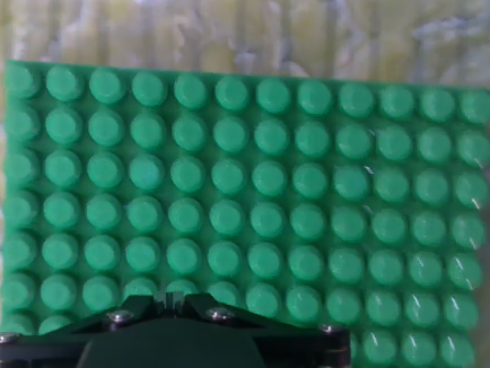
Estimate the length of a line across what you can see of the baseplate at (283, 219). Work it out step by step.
Physical size ≈ 37.3 cm
Edge pixels: (4, 203), (484, 231)
Size in pixels = √((484 − 4)² + (231 − 203)²) = 481 px
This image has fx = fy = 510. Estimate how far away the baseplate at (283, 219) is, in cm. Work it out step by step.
Depth = focal length × physical size ÷ size in pixels = 510 × 37.3 ÷ 481 = 39.5 cm
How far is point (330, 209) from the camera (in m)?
0.404
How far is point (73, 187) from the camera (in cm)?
39.2
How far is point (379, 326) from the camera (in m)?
0.411
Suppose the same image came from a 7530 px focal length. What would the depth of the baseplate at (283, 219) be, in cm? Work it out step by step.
Depth = focal length × physical size ÷ size in pixels = 7530 × 37.3 ÷ 481 = 583.9 cm
